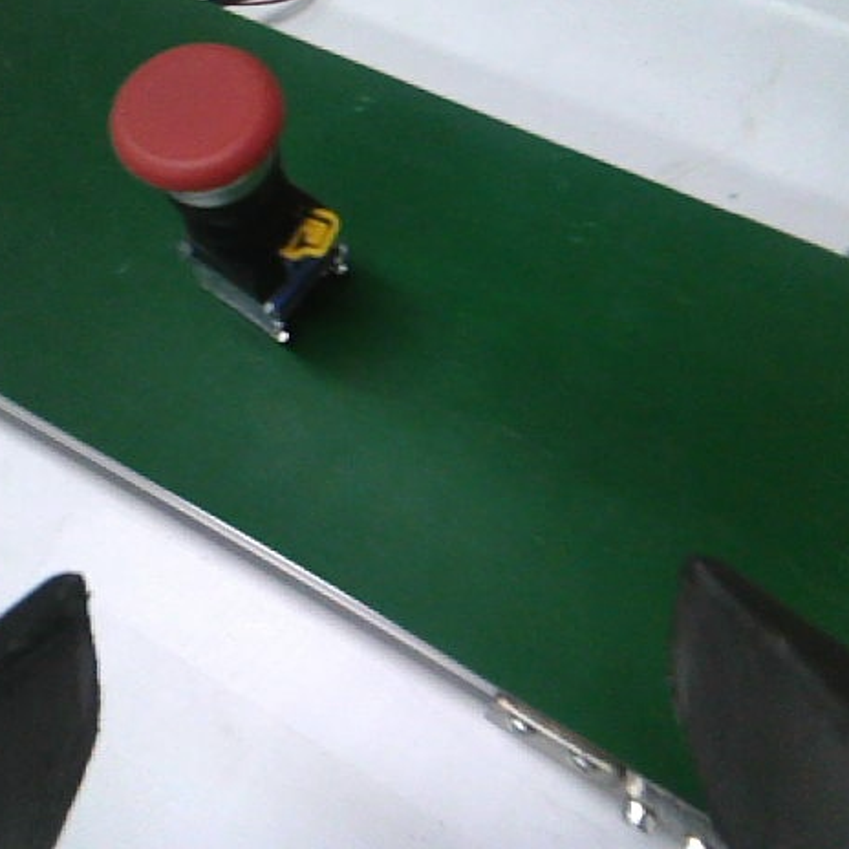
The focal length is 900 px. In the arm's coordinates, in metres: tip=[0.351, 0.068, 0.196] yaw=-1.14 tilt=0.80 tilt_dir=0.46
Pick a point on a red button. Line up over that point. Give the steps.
Red button: at (198, 116)
Going straight down, the gripper lands at: (419, 742)
Gap right in the image ≈ -0.037 m
Gap up in the image ≈ 0.103 m
Image right, in the arm's axes = (cos(yaw), sin(yaw)) = (cos(-1.14), sin(-1.14)) = (0.418, -0.909)
Image up, in the arm's axes = (-sin(yaw), cos(yaw)) = (0.909, 0.418)
Move = gap right × image right + gap up × image up = -0.037 × (0.418, -0.909) + 0.103 × (0.909, 0.418) = (0.078, 0.077) m
New position = tip + move = (0.351, 0.068) + (0.078, 0.077) = (0.429, 0.145) m
Distance to move = √(0.078² + 0.077²) = 0.110 m
Already lined up (within 0.02 m)? 0.110 ≥ 0.02, so no
